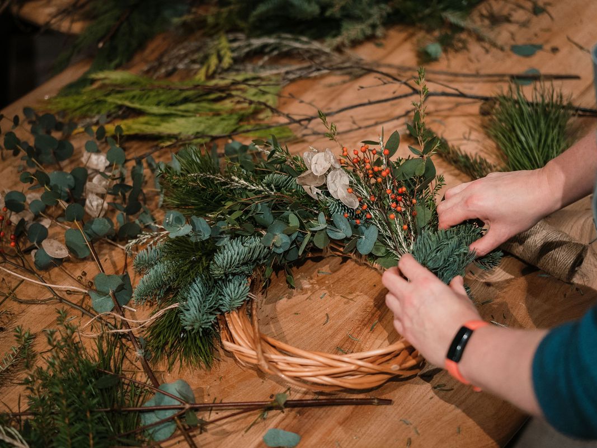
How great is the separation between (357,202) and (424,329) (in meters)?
0.28

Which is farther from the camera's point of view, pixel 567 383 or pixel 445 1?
pixel 445 1

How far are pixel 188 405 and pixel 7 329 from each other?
1.49 feet

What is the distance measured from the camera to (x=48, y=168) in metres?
1.31

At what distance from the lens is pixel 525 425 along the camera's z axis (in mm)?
1243

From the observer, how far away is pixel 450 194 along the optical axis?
3.01 ft

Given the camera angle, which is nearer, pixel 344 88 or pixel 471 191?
pixel 471 191

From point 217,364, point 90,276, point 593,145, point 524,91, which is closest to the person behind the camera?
point 593,145

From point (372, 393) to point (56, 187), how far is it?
817mm

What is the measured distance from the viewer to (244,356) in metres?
0.84

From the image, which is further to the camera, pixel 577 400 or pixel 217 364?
pixel 217 364

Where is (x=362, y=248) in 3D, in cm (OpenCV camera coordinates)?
(12, 5, 91)

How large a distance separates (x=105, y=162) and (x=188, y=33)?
2.15 ft

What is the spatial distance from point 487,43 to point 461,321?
1.12 metres

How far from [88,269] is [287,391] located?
0.54m

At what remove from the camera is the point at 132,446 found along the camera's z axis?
0.80m

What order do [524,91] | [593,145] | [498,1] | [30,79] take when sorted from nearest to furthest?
[593,145]
[524,91]
[498,1]
[30,79]

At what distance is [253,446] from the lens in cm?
82

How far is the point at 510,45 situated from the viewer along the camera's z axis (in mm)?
1471

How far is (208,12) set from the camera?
1.66m

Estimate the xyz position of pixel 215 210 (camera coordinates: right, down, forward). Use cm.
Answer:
(-17, -3, 101)

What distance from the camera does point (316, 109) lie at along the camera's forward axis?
4.63 feet

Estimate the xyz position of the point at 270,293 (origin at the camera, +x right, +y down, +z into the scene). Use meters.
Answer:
(-0.06, 0.14, 1.01)
